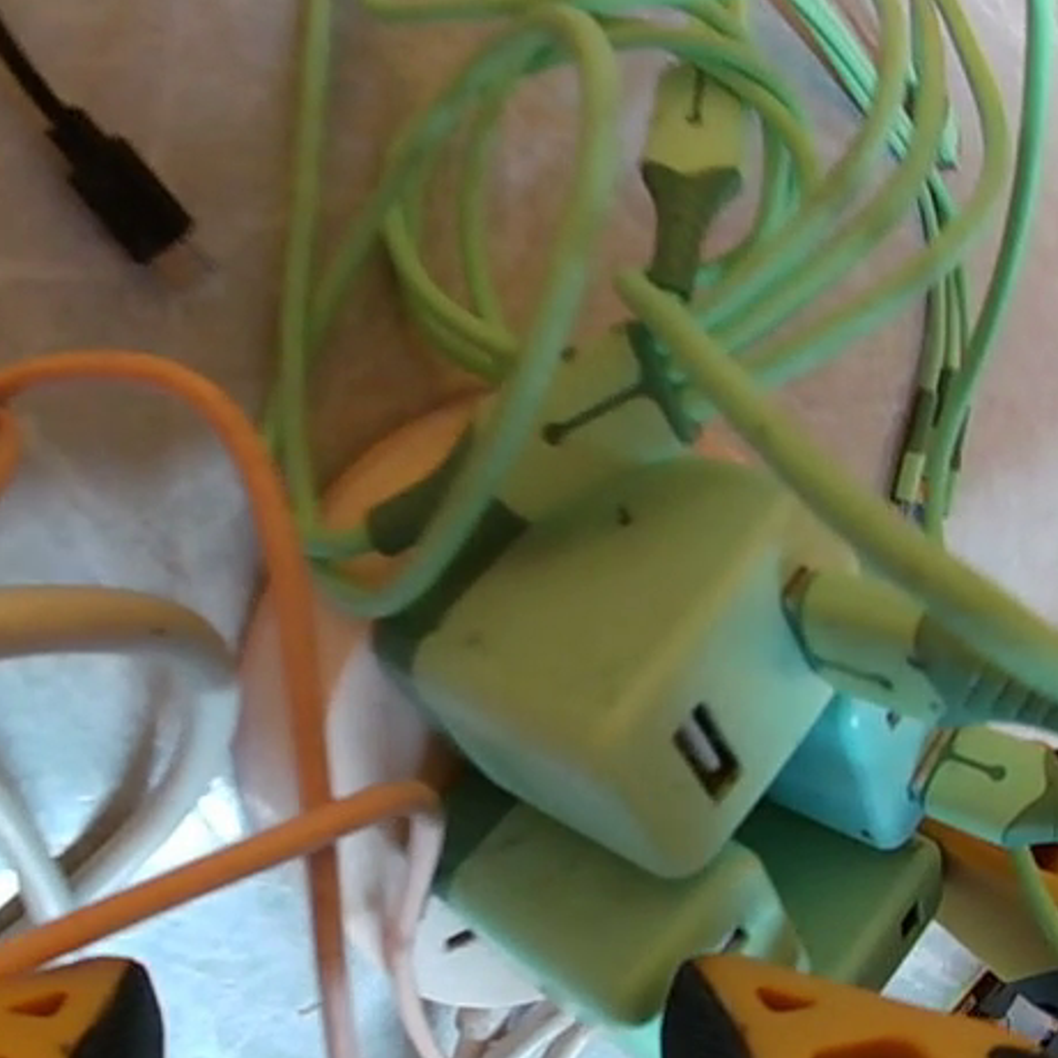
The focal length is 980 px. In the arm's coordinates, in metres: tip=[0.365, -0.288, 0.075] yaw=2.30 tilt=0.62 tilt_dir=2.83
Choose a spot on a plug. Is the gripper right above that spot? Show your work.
Plug: at (606, 656)
Going straight down, the gripper lands at: (196, 762)
Gap right in the picture ≈ 0.016 m
Gap up in the picture ≈ 0.035 m
Picture right, in the arm's axes = (cos(yaw), sin(yaw)) = (cos(2.30), sin(2.30)) = (-0.666, 0.746)
Picture up, in the arm's axes = (-sin(yaw), cos(yaw)) = (-0.746, -0.666)
Move = gap right × picture right + gap up × picture up = 0.016 × (-0.666, 0.746) + 0.035 × (-0.746, -0.666) = (-0.037, -0.011) m
Goal = tip + move = (0.365, -0.288) + (-0.037, -0.011) = (0.328, -0.299) m
Length of the move = √((-0.037)² + (-0.011)²) = 0.039 m
Lined up (within 0.02 m)? 0.039 ≥ 0.02, so no
